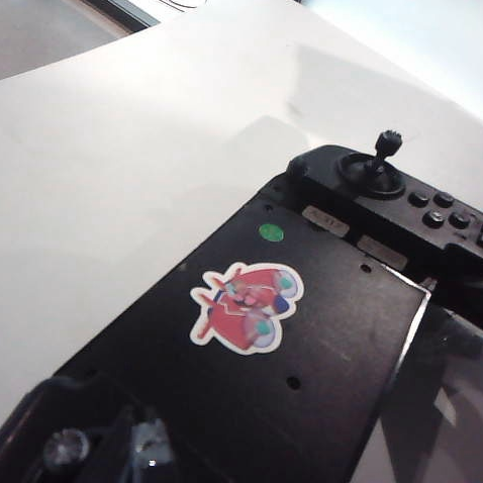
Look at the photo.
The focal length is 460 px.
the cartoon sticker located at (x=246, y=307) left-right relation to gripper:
Right.
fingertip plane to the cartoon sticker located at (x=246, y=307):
0.062 m.
